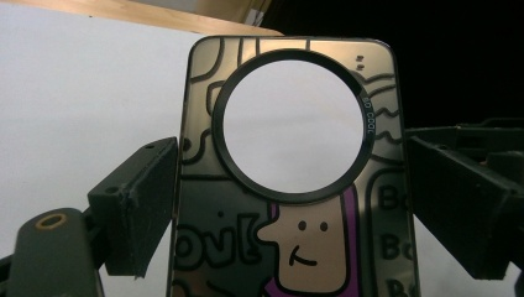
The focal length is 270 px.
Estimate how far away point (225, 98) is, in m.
0.089
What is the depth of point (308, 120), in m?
0.114
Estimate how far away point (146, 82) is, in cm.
25.1
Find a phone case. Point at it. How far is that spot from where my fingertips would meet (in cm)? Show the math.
Where the fingertips would meet: pixel (285, 153), depth ≈ 11.2 cm
Phone case: pixel (281, 234), depth ≈ 8.0 cm
Forward = object depth - fingertip depth = 8.0 - 11.2 = -3.2 cm
Right of the fingertips ≈ -0.4 cm
Down from the fingertips ≈ 2.4 cm
Straight-line distance = sqrt(forward^2 + right^2 + down^2) = sqrt((-3.2)^2 + (-0.4)^2 + 2.4^2) = 4.0 cm
